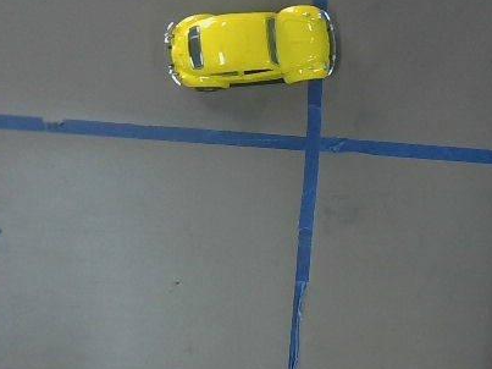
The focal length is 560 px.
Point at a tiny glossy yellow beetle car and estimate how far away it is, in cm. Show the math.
Location: (215, 51)
Edges: (166, 56), (334, 40)
Span in the image = sqrt((334 - 166)^2 + (56 - 40)^2) = 169 px
Physical span: about 11.4 cm
Distance from the camera = focal length * physical span / span in the image = 560 * 11.4 / 169 = 37.8 cm
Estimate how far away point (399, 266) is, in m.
0.427
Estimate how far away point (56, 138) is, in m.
0.401
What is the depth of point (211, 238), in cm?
41.9
